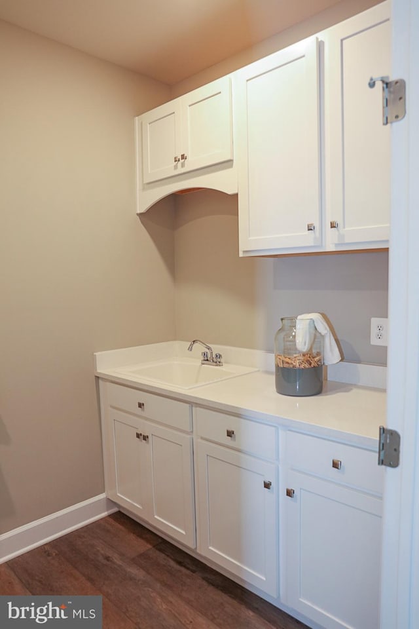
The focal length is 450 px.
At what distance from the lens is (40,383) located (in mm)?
2293

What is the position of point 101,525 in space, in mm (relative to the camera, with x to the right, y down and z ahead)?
(-602, 1170, 2477)

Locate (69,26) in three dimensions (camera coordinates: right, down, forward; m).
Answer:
(-0.67, -1.38, 2.14)

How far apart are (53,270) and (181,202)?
0.96 meters

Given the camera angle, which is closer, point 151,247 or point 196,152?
point 196,152

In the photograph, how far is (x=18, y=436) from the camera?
2219 millimetres

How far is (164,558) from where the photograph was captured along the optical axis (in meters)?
2.15

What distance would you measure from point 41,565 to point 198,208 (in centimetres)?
208

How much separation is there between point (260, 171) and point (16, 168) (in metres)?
1.18

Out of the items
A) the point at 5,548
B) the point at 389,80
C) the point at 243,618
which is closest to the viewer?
the point at 389,80

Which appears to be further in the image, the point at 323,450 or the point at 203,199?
the point at 203,199

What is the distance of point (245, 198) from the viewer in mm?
2061

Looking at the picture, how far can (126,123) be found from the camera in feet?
8.52

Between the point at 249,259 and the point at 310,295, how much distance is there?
0.44 meters

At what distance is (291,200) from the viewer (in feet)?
6.16

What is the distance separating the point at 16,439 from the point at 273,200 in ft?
5.55

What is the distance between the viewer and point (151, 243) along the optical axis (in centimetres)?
277

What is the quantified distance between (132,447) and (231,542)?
75 centimetres

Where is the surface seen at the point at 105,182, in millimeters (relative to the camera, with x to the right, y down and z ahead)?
(-590, -746, 2518)

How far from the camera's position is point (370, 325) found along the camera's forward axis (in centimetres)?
199

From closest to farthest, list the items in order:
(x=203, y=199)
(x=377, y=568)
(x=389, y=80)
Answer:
(x=389, y=80) → (x=377, y=568) → (x=203, y=199)

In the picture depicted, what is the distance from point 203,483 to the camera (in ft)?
6.44

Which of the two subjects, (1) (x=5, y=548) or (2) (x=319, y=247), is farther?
(1) (x=5, y=548)
